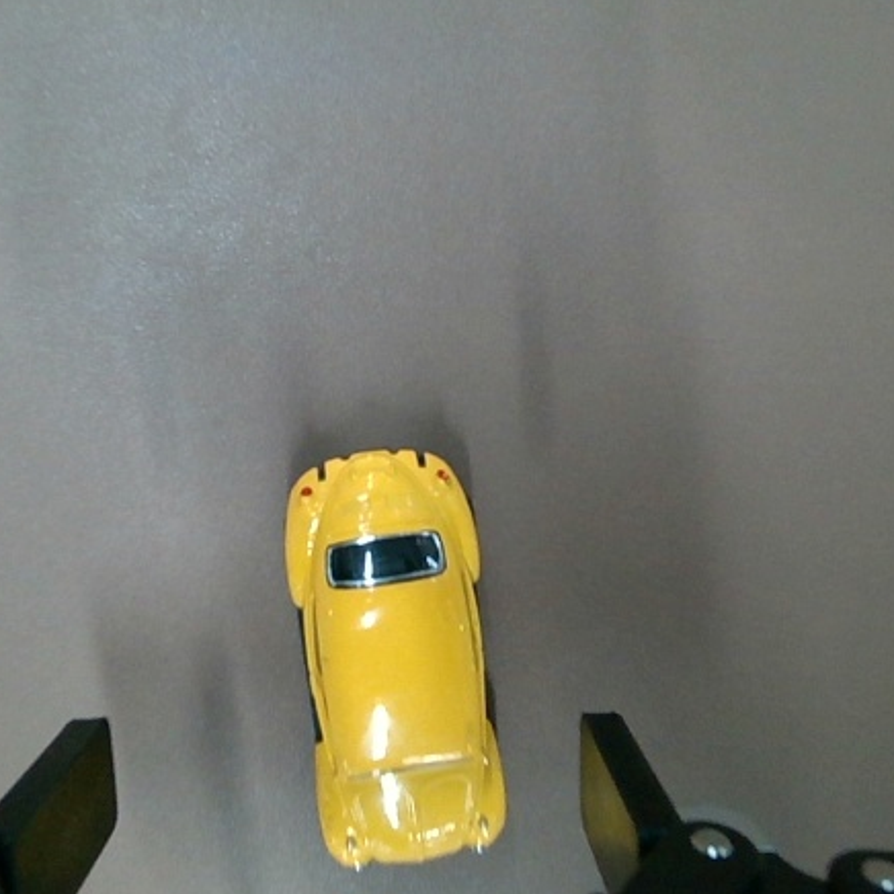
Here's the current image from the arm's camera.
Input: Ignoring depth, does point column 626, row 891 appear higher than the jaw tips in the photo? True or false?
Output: False.
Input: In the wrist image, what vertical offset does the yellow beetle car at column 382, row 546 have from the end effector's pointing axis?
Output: Roughly 32mm up.
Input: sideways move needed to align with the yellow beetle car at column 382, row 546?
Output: Around 6mm right.
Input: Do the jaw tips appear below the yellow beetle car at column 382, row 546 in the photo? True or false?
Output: True.
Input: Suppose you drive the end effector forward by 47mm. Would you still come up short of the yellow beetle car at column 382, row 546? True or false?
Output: False.
